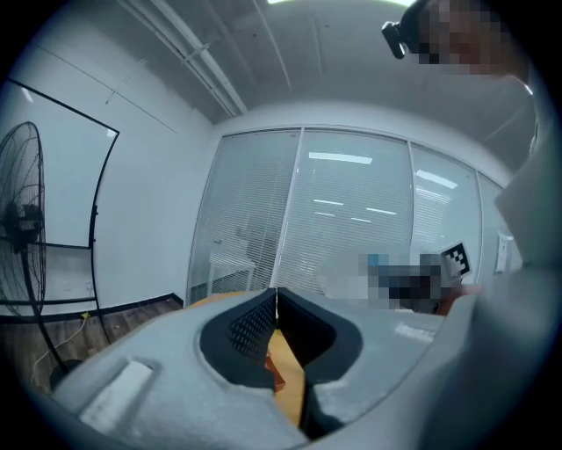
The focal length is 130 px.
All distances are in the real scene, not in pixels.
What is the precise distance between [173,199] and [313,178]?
5.420ft

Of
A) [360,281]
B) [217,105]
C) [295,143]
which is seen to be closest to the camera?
[360,281]

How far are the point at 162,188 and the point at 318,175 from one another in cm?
171.8

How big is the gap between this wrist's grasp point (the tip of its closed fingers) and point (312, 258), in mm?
1045

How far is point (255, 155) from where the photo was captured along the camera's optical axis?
141.0 centimetres

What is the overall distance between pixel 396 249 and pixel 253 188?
1.46 m

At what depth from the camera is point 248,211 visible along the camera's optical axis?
4.369 ft

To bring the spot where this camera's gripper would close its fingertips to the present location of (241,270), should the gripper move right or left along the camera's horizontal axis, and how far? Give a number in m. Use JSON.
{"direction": "left", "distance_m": 0.408}

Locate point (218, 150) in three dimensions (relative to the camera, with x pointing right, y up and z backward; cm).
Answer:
(-85.8, 99.2, -160.2)

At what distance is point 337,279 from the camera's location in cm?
100.3

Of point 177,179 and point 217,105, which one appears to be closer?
point 177,179

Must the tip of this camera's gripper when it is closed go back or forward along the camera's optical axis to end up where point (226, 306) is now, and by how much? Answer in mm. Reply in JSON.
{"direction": "back", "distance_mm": 40}

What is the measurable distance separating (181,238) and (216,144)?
1387mm

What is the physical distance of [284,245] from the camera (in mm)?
1171

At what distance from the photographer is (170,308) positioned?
1248 mm

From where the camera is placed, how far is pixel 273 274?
1147mm

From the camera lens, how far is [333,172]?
3.700ft

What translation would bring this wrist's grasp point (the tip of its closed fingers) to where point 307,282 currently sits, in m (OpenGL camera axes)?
(0.228, -0.466, -0.959)

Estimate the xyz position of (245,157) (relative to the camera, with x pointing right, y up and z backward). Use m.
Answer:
(-0.411, 0.764, -1.444)

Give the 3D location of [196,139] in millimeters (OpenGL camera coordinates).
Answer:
(-1176, 1165, -1489)

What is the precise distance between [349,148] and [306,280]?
131.4cm

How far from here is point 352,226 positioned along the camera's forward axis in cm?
102.6

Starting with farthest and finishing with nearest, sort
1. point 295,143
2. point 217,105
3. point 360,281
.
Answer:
point 217,105, point 295,143, point 360,281

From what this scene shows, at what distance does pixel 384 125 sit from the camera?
3.288 feet

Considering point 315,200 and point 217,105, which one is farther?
point 217,105

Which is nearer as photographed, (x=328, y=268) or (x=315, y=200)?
(x=328, y=268)

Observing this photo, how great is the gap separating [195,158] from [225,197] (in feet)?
2.69
